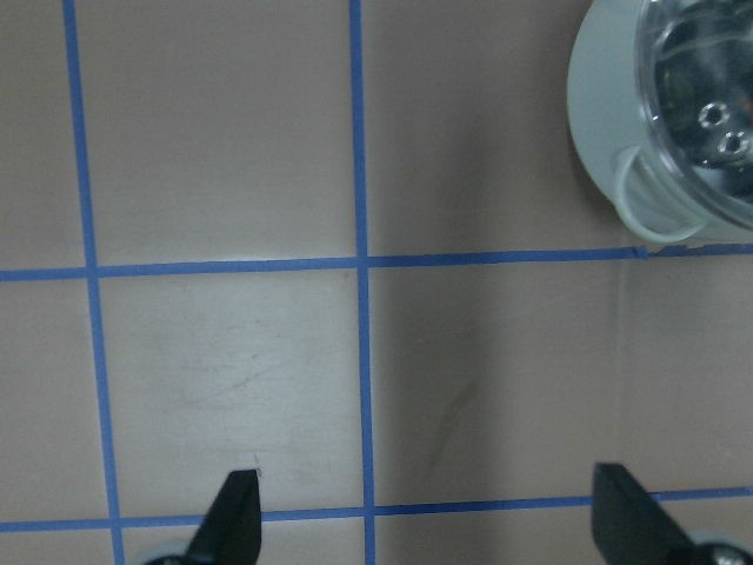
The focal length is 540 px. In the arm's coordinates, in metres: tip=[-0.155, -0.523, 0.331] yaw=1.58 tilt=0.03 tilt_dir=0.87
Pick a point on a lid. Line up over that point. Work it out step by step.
Lid: pixel (704, 82)
Spot straight below the gripper: (384, 301)
Gap right in the image ≈ 0.239 m
Gap up in the image ≈ 0.174 m
Image right, in the arm's axes = (cos(yaw), sin(yaw)) = (cos(1.58), sin(1.58)) = (-0.009, 1.000)
Image up, in the arm's axes = (-sin(yaw), cos(yaw)) = (-1.000, -0.009)
Move = gap right × image right + gap up × image up = 0.239 × (-0.009, 1.000) + 0.174 × (-1.000, -0.009) = (-0.176, 0.237) m
Goal = tip + move = (-0.155, -0.523) + (-0.176, 0.237) = (-0.331, -0.286) m
Length of the move = √((-0.176)² + 0.237²) = 0.295 m
Lined up before the move (within 0.02 m)? 0.295 ≥ 0.02, so no
